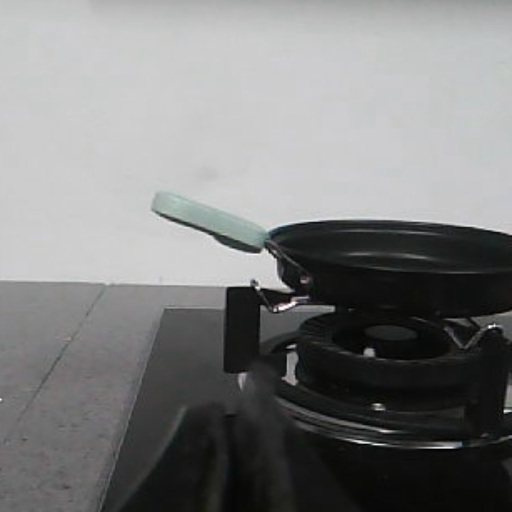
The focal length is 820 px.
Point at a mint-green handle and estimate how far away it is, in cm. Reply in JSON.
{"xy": [232, 230], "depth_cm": 39.2}
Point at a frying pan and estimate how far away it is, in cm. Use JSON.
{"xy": [402, 272], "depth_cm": 39.0}
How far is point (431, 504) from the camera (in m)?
0.355
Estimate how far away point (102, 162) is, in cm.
72.4
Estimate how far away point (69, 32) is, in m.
0.692
